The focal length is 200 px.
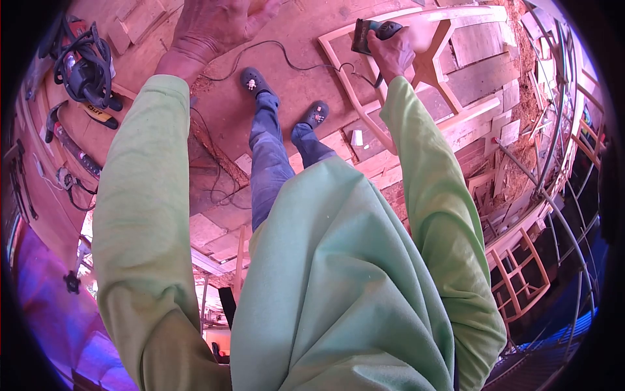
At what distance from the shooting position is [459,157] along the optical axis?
1583mm

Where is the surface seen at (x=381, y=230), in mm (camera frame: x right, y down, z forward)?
(66, 33, 175)

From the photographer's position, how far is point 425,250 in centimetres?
22.5

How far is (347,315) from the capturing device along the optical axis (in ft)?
0.43

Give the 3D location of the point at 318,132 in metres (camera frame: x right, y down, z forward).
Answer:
(0.054, -0.388, 1.220)

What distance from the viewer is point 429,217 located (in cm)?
22.5

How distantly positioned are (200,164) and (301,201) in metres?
1.31

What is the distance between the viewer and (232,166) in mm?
1337

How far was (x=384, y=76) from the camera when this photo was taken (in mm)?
319

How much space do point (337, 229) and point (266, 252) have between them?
0.07 m

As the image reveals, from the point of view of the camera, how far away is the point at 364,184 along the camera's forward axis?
221 mm

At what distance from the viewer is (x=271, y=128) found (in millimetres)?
823

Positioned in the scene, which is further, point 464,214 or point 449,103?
point 449,103

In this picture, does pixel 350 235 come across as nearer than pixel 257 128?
Yes

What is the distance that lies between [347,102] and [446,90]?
609 mm

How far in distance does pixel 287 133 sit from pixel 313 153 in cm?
36.1

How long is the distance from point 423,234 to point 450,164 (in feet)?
0.34

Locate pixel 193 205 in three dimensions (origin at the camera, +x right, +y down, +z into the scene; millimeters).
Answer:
(-1035, 98, 1563)

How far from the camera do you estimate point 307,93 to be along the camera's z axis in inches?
41.41

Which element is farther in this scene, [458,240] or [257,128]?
[257,128]

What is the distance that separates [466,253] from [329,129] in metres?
1.16
